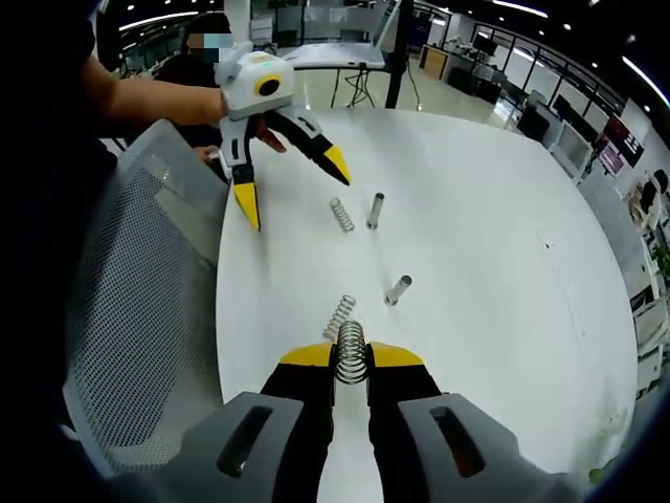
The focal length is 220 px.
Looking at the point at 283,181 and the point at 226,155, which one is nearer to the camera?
the point at 226,155

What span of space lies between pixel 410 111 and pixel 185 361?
0.74m

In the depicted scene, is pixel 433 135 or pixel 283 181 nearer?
pixel 283 181

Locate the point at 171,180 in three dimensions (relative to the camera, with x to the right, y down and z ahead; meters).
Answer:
(-0.237, -0.094, 0.228)

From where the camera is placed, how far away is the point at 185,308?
223 mm

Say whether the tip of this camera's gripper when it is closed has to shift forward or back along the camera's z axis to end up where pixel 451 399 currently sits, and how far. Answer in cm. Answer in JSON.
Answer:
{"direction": "back", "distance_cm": 7.4}

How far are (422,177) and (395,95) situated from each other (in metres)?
0.42

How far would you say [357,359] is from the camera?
110 millimetres

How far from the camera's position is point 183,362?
0.616ft

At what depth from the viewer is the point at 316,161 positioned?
0.24 m

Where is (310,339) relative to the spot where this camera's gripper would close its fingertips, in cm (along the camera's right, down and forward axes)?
(-3.9, 3.3, 9.4)

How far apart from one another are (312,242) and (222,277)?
0.411ft

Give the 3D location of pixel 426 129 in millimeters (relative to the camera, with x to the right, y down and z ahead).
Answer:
(212, -305, 481)

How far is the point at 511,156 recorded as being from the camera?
483 mm

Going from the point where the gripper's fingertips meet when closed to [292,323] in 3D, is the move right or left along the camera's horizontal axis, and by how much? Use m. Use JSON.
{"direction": "left", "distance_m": 0.059}

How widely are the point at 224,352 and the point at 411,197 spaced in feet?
1.12

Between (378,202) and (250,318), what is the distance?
199 mm

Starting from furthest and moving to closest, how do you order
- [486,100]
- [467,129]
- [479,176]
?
[486,100] → [467,129] → [479,176]

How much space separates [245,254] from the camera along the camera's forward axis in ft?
0.88

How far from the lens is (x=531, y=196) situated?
0.39 metres

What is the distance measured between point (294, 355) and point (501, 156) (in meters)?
0.68

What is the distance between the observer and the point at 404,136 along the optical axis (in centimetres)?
44.5

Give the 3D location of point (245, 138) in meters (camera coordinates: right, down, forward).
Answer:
(-0.103, -0.116, 0.197)

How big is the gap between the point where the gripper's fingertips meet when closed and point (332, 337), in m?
0.10

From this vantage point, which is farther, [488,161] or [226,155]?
[488,161]

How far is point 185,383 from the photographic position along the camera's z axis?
173 millimetres

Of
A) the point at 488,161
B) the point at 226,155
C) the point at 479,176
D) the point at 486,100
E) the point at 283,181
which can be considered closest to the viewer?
the point at 226,155
